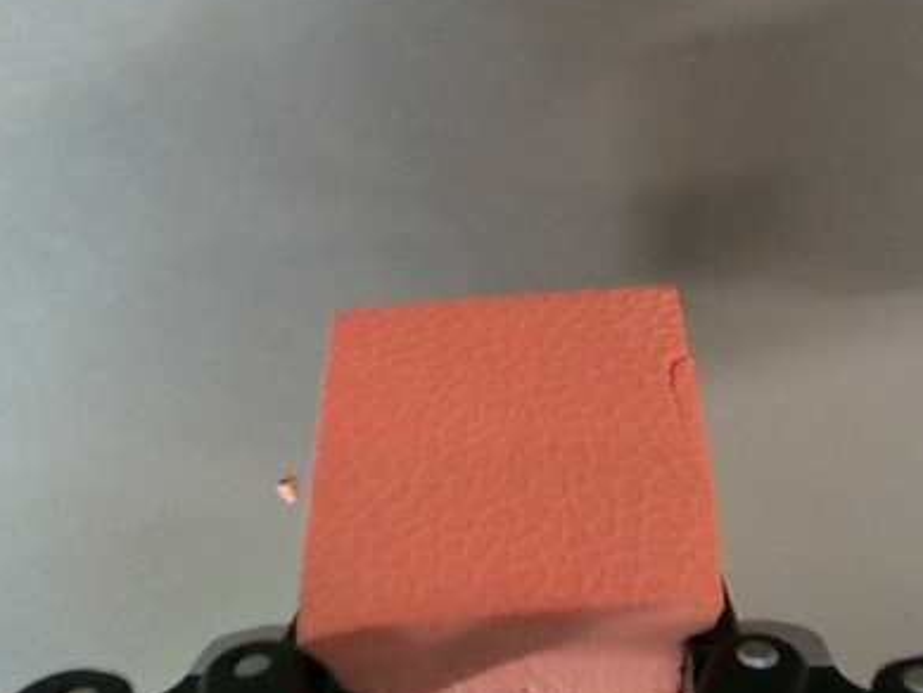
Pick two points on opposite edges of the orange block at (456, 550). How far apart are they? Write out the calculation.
True size ≈ 5.3 cm
Opposite edges: (303, 562), (715, 532)
Apparent size = √((715 - 303)² + (562 - 532)²) = 413 px
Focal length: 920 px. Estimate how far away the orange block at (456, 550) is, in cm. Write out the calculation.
Depth = focal length × true size / apparent size = 920 × 5.3 / 413 = 11.8 cm
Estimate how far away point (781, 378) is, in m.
0.25
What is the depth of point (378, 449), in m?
0.13
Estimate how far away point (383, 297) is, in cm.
26.4
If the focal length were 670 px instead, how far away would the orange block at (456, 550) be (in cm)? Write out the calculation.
Depth = focal length × true size / apparent size = 670 × 5.3 / 413 = 8.6 cm
